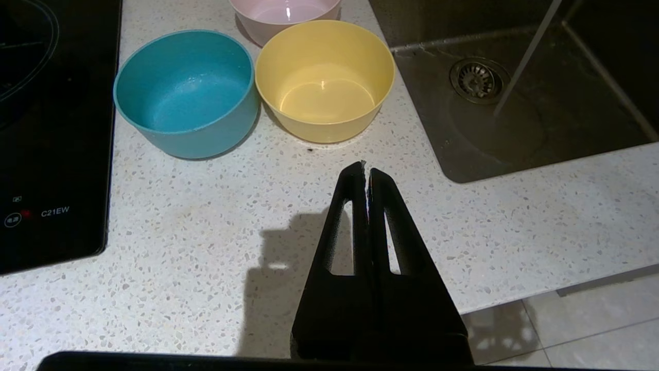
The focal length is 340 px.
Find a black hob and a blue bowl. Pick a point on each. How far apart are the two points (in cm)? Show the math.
Black hob: pixel (52, 129), depth ≈ 31.9 cm
Blue bowl: pixel (188, 93), depth ≈ 33.4 cm
Offset across the image ≈ 13.1 cm
Depth offset = 33.4 - 31.9 = 1.5 cm
Distance = √(offset across the image² + depth offset²) = √(13.1² + 1.5²) = 13.2 cm
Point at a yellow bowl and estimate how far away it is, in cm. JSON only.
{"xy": [324, 80], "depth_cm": 34.0}
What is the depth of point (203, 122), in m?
0.322
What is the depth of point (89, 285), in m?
0.260
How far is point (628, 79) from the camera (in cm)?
34.4
